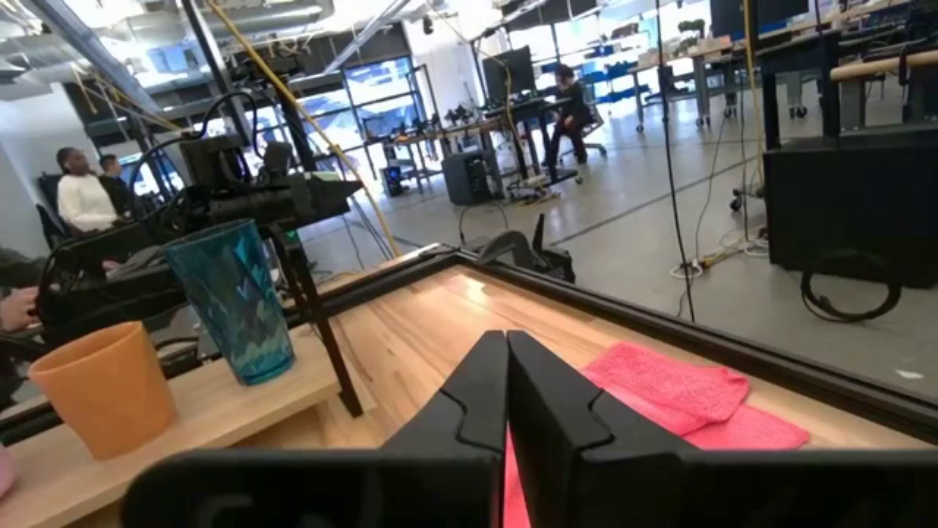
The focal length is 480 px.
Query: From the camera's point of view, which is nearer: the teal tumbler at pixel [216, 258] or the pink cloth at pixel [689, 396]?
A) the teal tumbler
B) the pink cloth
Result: B) the pink cloth
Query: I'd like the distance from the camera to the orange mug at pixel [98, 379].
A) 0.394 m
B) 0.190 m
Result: A) 0.394 m
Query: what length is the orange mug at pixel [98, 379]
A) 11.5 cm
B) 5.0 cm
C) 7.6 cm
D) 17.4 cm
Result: A) 11.5 cm
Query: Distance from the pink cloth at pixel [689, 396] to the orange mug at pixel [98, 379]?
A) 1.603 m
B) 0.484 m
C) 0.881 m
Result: B) 0.484 m
